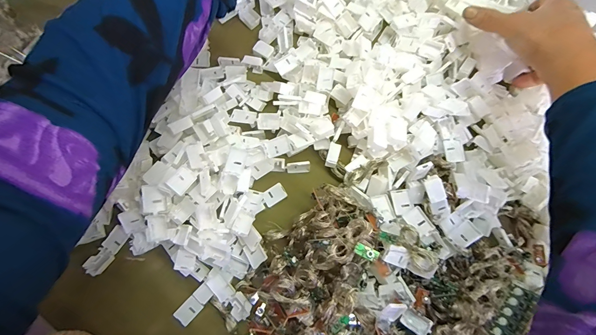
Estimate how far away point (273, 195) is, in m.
0.34
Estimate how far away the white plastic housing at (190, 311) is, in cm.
31.3
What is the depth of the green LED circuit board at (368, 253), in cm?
26.0
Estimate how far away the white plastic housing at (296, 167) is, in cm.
34.1
